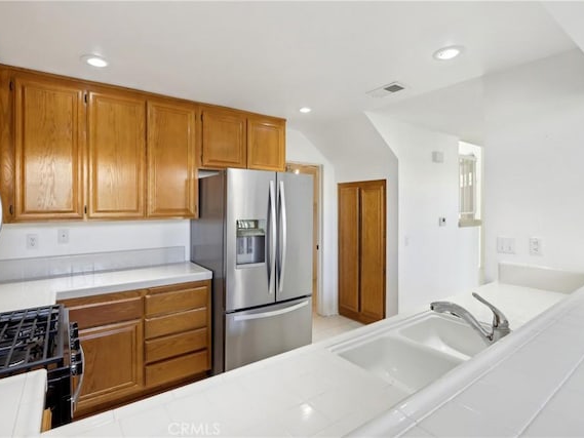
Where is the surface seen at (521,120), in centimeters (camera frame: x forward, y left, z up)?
(204, -147, 63)

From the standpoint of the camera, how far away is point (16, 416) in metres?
0.71

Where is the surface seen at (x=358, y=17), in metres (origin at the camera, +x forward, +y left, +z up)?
(1.48, -0.31, 0.95)

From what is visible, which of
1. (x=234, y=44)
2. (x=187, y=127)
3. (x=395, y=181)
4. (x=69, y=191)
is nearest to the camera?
(x=234, y=44)

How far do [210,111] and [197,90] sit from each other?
0.33 metres

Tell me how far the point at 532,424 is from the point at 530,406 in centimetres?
5

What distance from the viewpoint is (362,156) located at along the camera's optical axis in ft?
12.0

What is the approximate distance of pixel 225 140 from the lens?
280 centimetres

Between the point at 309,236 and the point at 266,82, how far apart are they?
1.30 m

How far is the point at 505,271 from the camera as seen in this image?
210 centimetres

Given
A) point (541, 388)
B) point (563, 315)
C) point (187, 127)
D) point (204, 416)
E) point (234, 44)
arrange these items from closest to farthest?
point (541, 388) < point (204, 416) < point (563, 315) < point (234, 44) < point (187, 127)

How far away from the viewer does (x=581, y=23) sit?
1117mm

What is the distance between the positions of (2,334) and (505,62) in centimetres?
292

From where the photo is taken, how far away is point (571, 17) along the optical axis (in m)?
1.09

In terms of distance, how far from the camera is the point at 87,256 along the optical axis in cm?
239

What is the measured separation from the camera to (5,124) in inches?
75.2

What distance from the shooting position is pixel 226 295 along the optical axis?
2293 mm

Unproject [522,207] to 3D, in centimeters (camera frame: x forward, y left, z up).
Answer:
(205, -148, 7)

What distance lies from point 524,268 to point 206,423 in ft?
7.05

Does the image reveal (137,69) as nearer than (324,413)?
No

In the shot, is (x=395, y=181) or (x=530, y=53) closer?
(x=530, y=53)

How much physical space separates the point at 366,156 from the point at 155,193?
2.33m

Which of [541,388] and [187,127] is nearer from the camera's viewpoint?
[541,388]
